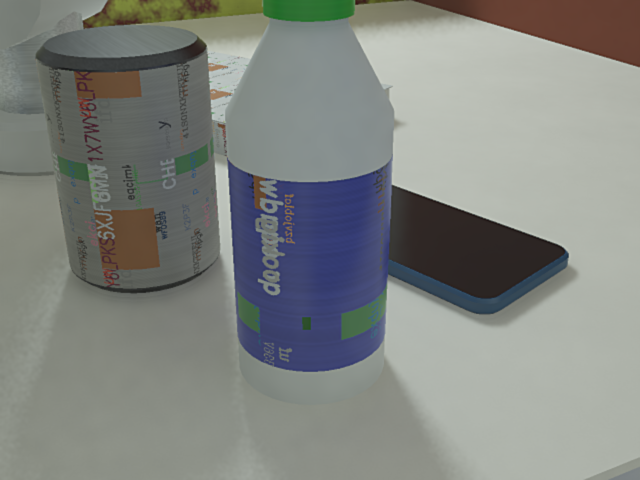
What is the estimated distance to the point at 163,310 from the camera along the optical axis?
13.74 inches

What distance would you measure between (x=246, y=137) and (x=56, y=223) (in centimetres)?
21.9

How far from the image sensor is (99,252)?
35.1cm

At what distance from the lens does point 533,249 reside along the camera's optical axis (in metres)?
0.384

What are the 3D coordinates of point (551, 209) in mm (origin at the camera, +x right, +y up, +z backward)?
(133, 18, -447)

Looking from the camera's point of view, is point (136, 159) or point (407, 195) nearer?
point (136, 159)

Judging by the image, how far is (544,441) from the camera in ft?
0.890

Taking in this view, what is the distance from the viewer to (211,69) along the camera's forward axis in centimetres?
64.2

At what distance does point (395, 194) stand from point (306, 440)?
204 millimetres

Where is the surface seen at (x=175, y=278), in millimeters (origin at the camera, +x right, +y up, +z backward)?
(-67, -18, -361)

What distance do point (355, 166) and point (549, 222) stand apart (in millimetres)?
214

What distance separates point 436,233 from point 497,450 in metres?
0.153

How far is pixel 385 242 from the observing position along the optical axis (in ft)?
0.916

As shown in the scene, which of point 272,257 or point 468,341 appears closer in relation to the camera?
point 272,257

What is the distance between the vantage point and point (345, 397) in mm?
292

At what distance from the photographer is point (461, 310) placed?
34.9 centimetres

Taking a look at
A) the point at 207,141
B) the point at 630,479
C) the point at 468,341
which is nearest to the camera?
the point at 630,479
